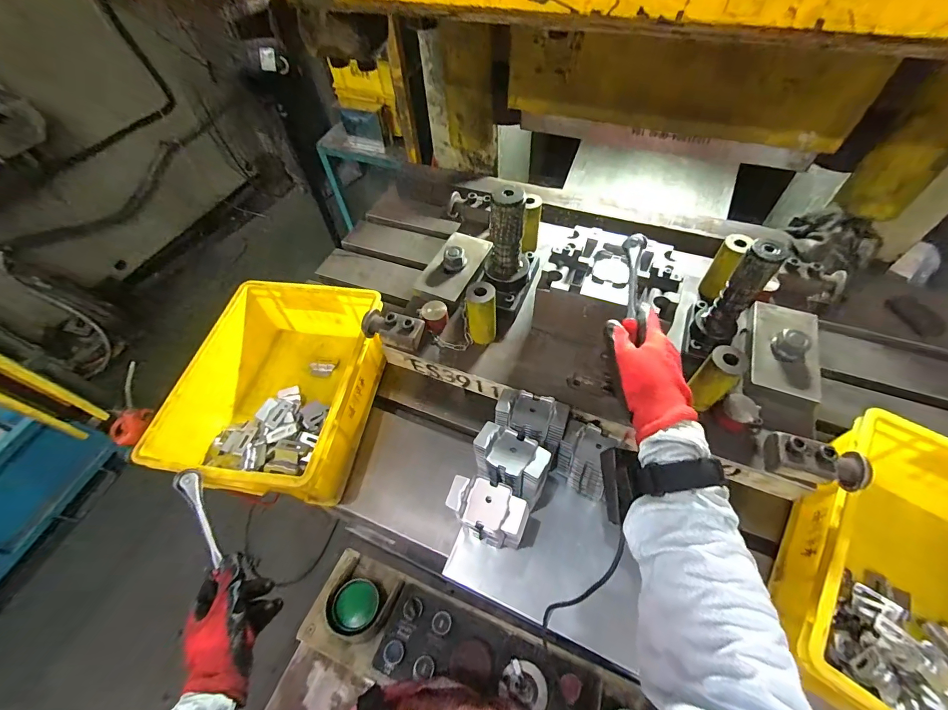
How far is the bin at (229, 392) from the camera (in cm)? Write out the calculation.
Edges: (296, 282), (229, 490)
Physical size ≈ 36.1 cm
Size in the image = sqrt((296 - 229)^2 + (490 - 282)^2) = 219 px
Focal length ≈ 400 px
Distance = focal length * physical size / size in the image = 400 * 36.1 / 219 = 65.9 cm
